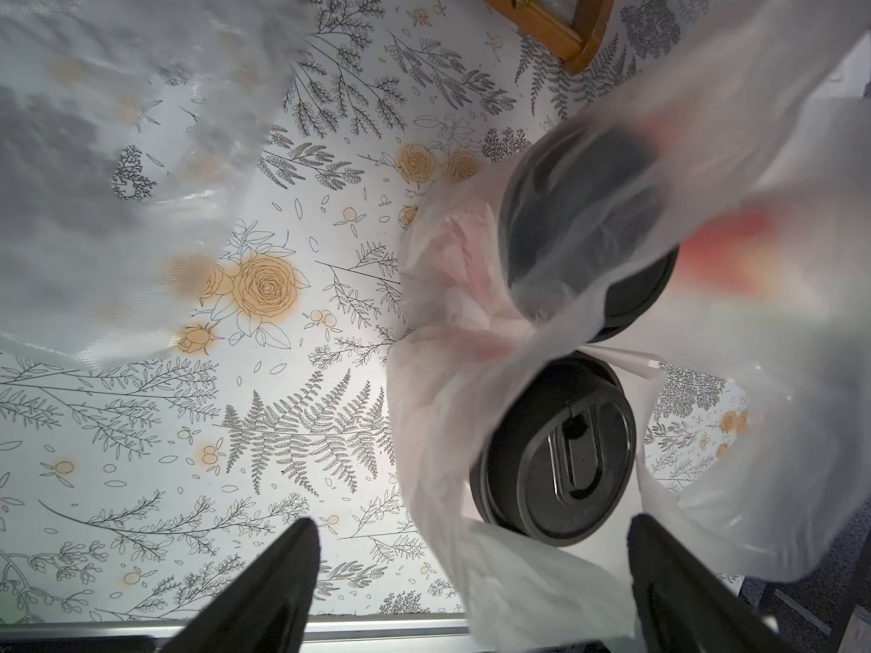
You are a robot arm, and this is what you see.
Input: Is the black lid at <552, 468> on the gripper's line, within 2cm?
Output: No
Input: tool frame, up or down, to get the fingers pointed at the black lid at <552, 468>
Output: It's down in the gripper's frame.
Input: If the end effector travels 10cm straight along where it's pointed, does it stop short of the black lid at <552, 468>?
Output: No
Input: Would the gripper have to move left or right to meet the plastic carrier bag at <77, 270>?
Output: The plastic carrier bag at <77, 270>? left.
